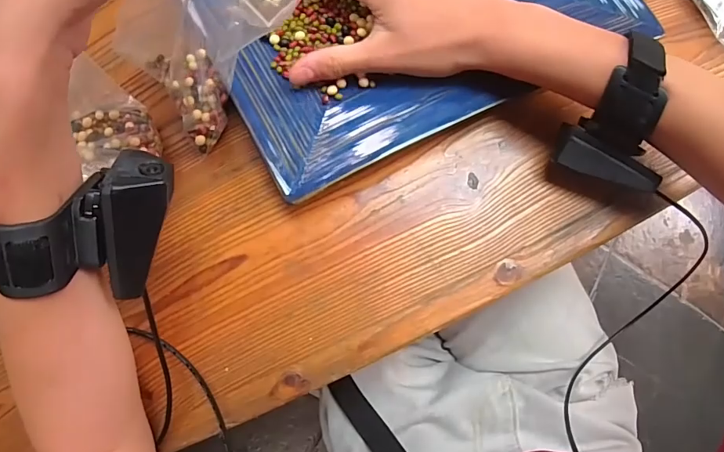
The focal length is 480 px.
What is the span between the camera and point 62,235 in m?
0.175

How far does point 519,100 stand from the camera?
1.049 feet

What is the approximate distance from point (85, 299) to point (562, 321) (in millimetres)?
372

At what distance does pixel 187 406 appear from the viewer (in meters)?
0.300

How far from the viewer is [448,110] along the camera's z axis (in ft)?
0.994

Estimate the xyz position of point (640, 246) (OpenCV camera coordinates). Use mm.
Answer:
(680, 27, 1040)

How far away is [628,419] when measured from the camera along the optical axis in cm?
39.2

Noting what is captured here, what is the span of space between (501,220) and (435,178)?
5.1cm

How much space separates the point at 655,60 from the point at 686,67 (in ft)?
0.071

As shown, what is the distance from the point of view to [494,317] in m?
0.407

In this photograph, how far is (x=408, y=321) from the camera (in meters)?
0.303

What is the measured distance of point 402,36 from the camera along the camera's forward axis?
0.280m

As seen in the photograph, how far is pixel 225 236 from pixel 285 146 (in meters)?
0.074

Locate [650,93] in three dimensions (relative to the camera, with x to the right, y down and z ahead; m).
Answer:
(0.158, -0.079, 0.225)

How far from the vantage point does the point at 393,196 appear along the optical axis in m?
0.315

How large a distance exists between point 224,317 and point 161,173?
5.78 inches

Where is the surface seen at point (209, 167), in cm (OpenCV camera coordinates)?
(-10.4, -4.2, 32.3)

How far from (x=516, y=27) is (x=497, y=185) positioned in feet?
0.347
